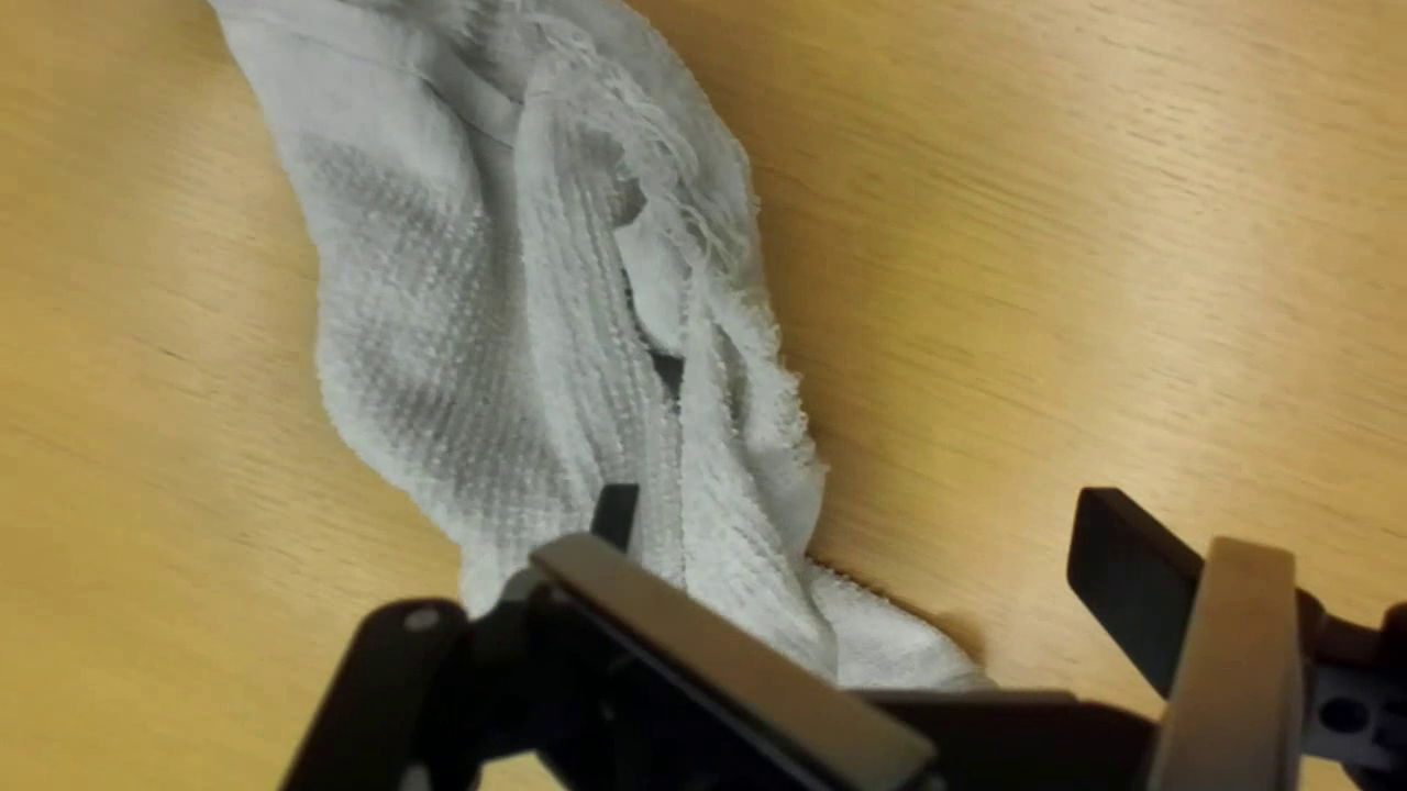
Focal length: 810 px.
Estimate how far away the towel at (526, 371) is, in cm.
23.0
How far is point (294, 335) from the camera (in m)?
0.30
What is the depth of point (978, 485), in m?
0.27
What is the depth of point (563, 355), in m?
0.23
